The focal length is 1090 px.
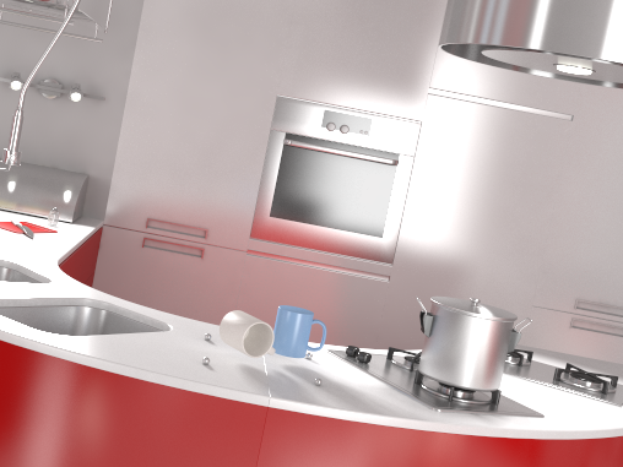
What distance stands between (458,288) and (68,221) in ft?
5.32

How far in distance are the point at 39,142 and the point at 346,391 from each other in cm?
250

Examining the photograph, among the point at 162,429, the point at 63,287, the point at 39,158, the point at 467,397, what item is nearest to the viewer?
the point at 162,429

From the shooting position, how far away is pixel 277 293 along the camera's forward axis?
14.7 feet

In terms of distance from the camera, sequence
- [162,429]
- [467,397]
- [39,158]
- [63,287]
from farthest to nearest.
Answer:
[39,158]
[63,287]
[467,397]
[162,429]

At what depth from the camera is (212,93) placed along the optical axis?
173 inches

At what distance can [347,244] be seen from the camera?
4.50 metres

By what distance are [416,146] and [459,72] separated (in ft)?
1.12

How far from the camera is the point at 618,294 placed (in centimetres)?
461

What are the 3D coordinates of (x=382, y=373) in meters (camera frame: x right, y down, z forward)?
(0.16, 0.32, 2.49)

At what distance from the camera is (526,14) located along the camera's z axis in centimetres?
236

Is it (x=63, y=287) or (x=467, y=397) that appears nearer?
(x=467, y=397)

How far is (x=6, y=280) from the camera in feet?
9.81

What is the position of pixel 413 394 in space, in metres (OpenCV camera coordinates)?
(0.22, 0.34, 2.35)

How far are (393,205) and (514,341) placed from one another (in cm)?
213

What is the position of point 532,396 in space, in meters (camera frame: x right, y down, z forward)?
(0.52, 0.38, 2.61)

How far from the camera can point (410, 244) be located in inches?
178

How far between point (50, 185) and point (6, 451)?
2111 millimetres

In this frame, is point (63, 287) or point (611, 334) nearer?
point (63, 287)

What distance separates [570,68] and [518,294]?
2.09 metres

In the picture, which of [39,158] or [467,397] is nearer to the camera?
[467,397]

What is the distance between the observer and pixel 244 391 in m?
2.09

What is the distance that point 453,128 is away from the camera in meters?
4.48
